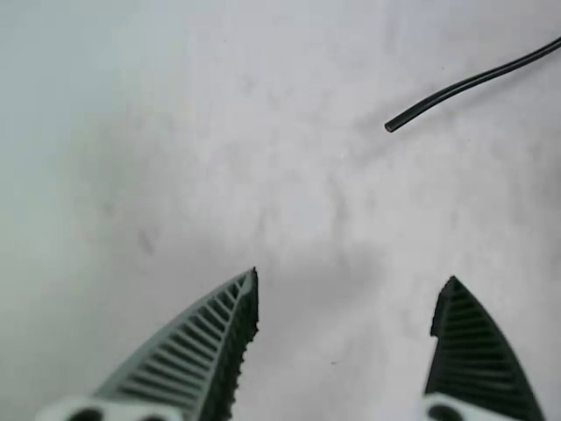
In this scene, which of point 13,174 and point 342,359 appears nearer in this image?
point 342,359

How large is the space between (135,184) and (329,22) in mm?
100

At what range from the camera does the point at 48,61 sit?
178 mm

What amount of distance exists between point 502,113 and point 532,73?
18 mm

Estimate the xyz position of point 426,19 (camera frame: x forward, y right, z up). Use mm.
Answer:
(149, 58, 69)

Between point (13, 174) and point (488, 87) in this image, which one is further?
point (13, 174)

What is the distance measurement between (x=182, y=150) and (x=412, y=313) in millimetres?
105

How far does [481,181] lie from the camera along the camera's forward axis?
0.453 ft

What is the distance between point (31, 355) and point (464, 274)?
6.50 inches

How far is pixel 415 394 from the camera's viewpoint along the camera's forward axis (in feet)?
0.435

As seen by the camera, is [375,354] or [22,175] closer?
[375,354]

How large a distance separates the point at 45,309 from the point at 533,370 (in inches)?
7.00

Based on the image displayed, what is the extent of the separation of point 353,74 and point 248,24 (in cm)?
4.8

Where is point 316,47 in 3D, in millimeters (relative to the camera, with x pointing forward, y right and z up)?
(156, 17, 61)

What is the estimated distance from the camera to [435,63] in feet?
0.480

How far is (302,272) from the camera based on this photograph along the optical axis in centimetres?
14.4

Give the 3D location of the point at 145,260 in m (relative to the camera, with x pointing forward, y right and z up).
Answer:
(0.156, -0.049, -0.022)

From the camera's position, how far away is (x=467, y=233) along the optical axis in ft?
0.448

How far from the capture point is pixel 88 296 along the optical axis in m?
0.158

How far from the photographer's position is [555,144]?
0.135 metres

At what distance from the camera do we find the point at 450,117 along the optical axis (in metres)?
0.143
